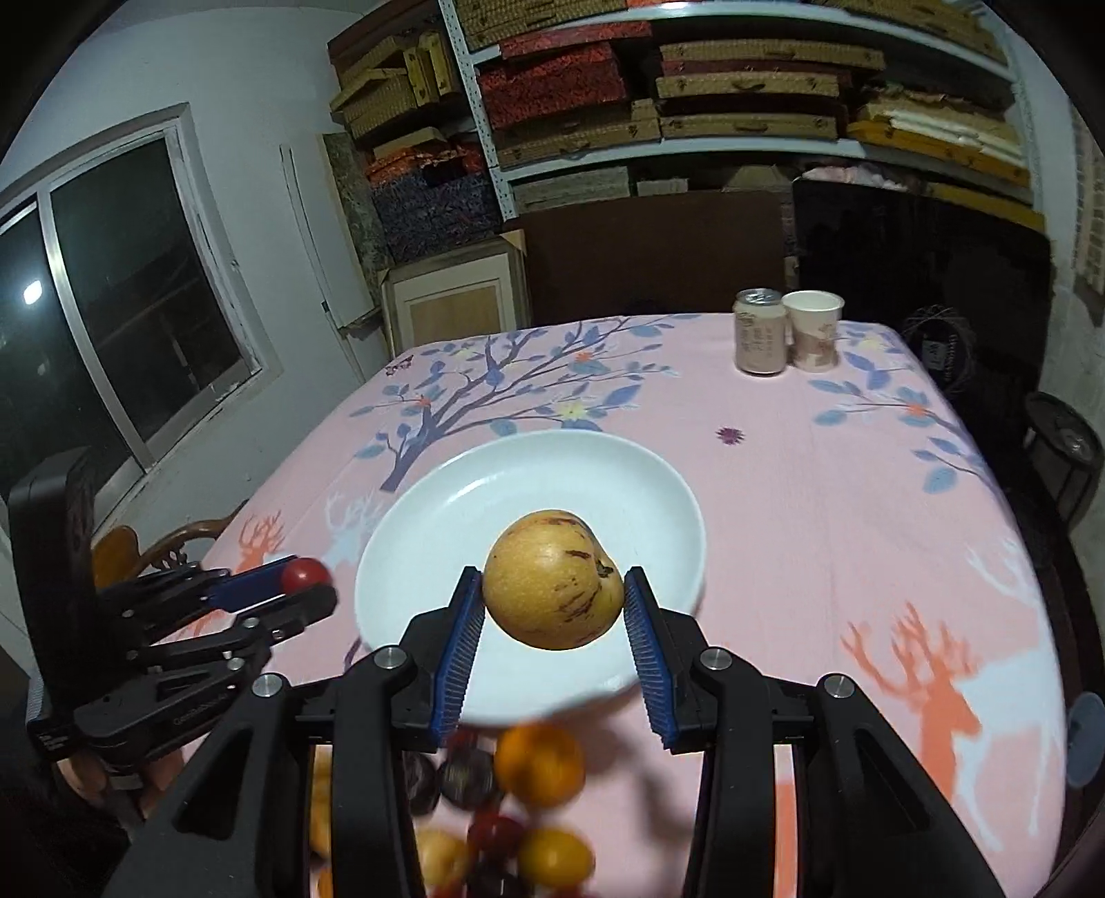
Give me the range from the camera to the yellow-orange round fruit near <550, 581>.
Approx. 10.6 cm
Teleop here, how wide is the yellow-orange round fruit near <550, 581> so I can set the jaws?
Approx. 3.5 cm
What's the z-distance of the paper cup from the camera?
Approx. 38.0 cm
